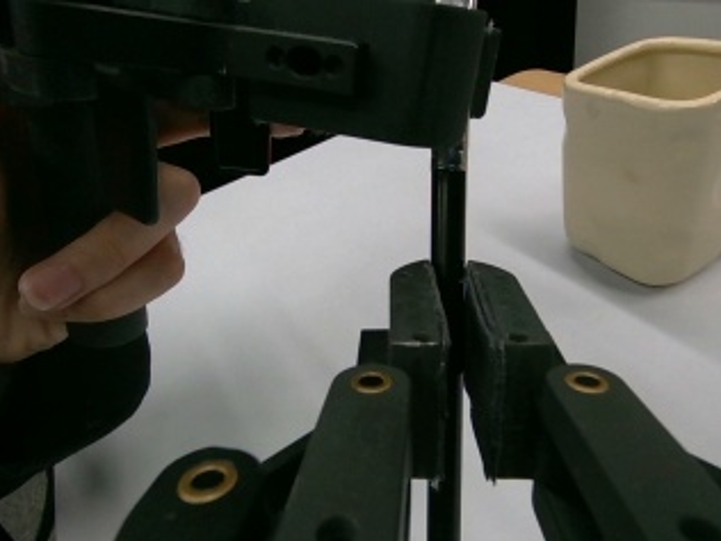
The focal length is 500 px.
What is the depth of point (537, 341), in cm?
7.3
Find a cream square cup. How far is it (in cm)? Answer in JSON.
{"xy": [653, 172], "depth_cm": 22.8}
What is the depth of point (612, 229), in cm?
26.7
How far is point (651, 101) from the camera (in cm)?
21.6
